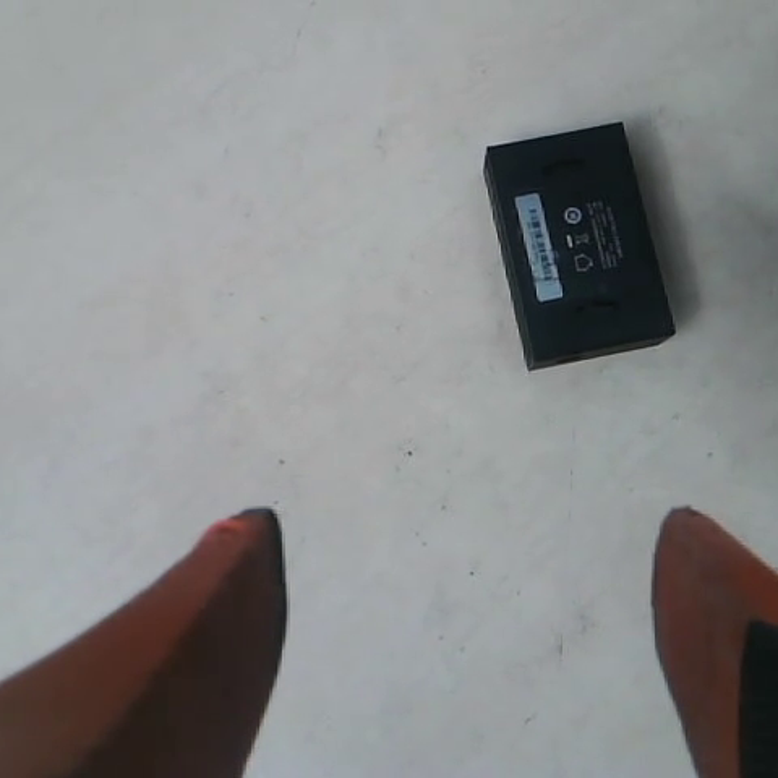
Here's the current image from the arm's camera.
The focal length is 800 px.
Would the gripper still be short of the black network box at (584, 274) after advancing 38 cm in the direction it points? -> No
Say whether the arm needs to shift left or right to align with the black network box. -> Right, judging by the image.
